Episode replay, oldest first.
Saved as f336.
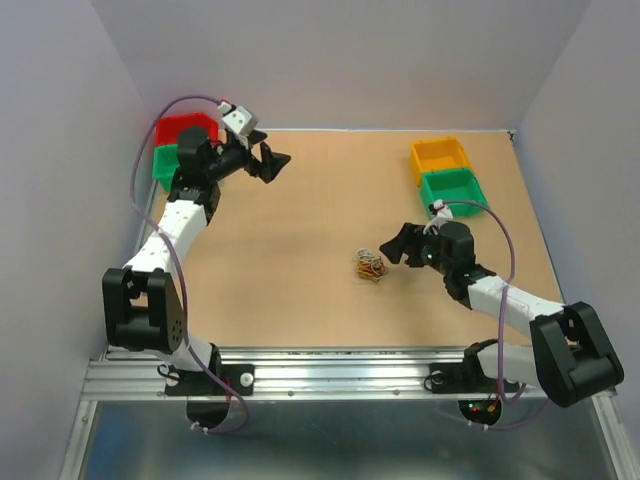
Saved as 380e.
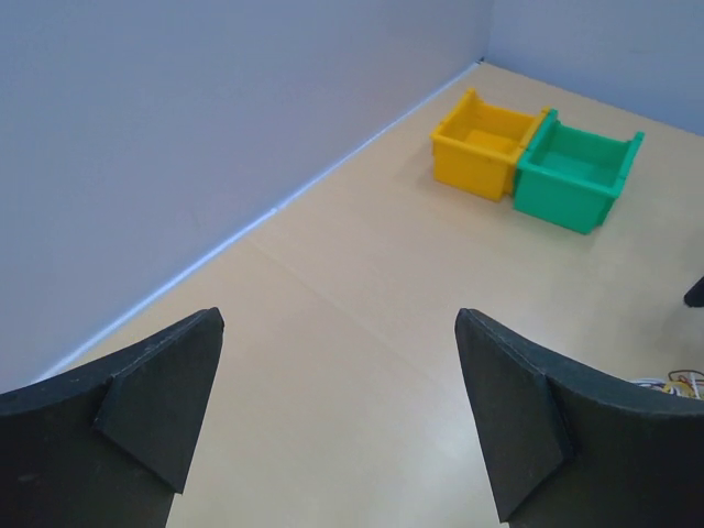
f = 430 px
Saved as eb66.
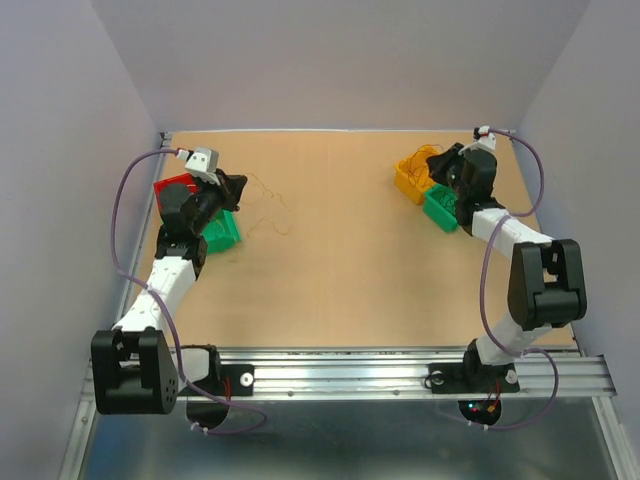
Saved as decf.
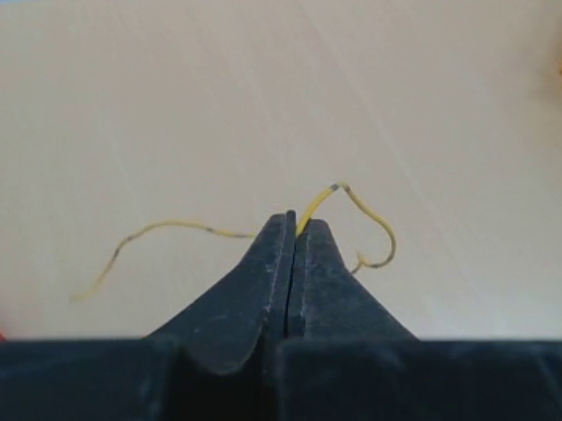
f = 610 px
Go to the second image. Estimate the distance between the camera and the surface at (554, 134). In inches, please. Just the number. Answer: 24.9
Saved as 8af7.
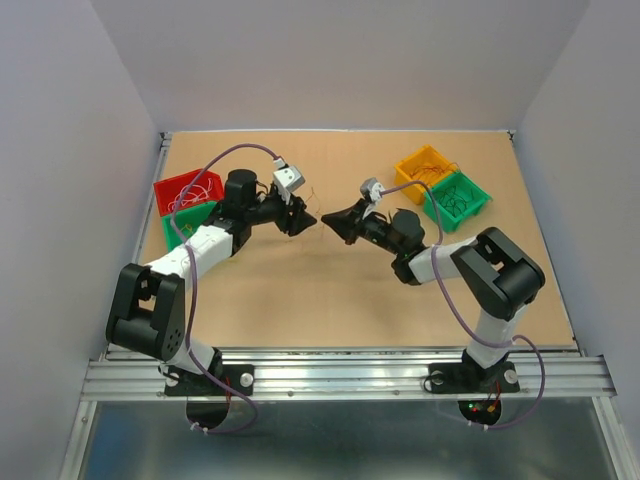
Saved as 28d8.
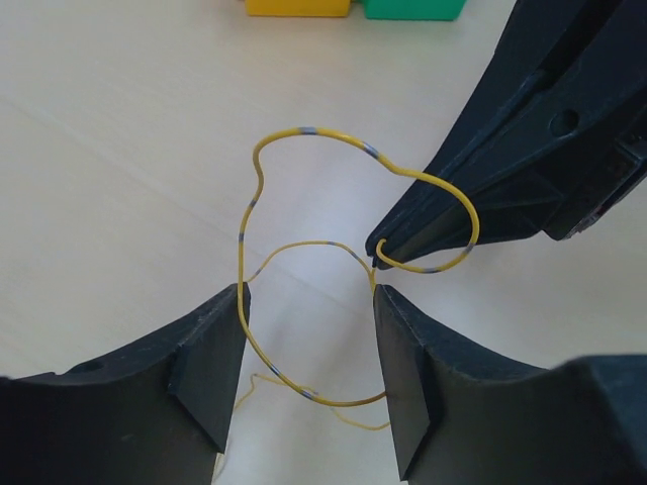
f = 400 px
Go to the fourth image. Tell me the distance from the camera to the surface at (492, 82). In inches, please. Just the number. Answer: 21.0
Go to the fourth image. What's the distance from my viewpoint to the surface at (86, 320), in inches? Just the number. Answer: 14.6
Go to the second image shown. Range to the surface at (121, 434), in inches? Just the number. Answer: 3.4
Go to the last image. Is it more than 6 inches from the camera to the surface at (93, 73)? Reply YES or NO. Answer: YES.
